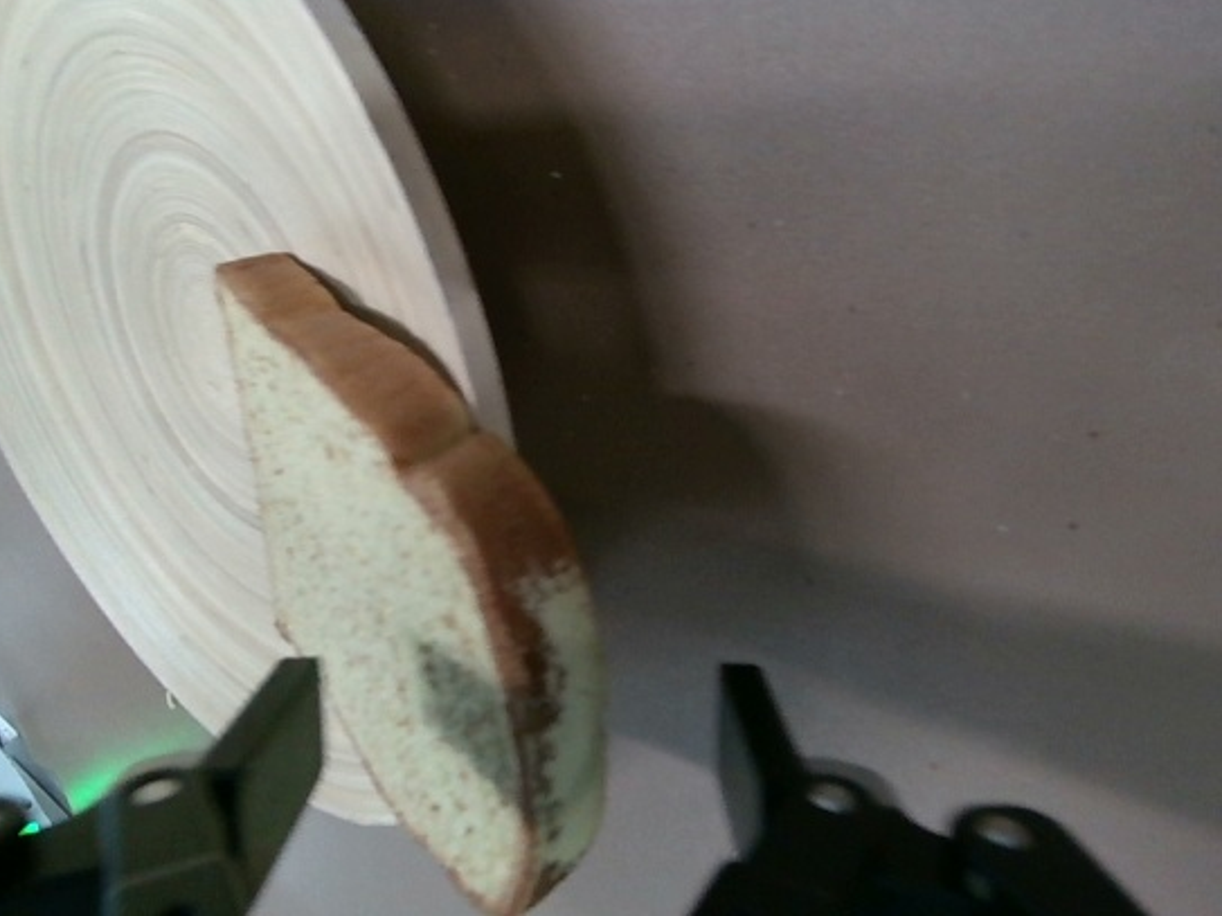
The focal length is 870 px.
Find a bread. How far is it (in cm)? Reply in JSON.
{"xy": [419, 602], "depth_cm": 15.5}
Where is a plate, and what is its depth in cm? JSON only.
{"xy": [84, 286], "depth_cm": 29.9}
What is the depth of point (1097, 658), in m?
0.14
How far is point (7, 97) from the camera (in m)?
0.27
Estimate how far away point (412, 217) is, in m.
0.15
